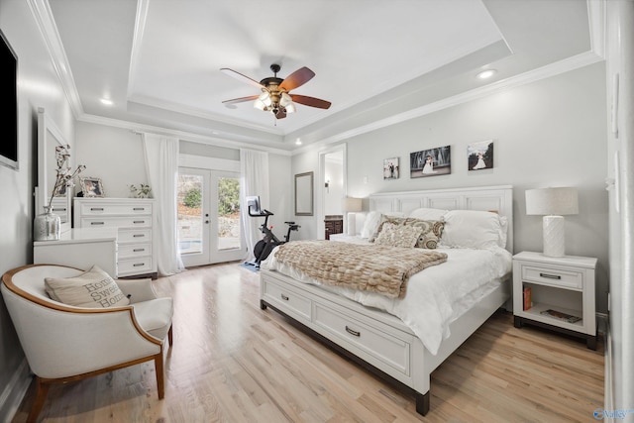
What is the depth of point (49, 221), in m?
2.05
